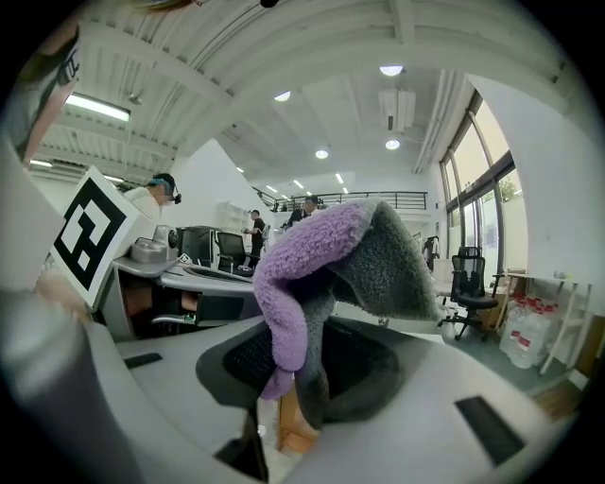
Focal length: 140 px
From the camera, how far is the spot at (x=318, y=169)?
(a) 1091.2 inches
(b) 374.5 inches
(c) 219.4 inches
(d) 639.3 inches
(c) 219.4 inches

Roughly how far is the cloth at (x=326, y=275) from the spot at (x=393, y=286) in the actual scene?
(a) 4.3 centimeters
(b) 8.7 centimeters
(a) 4.3 centimeters

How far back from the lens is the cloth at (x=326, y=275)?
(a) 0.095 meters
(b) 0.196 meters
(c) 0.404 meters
(a) 0.095 meters

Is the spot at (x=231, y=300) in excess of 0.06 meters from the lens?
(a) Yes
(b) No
(a) Yes

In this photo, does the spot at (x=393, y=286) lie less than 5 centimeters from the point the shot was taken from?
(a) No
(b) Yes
(a) No

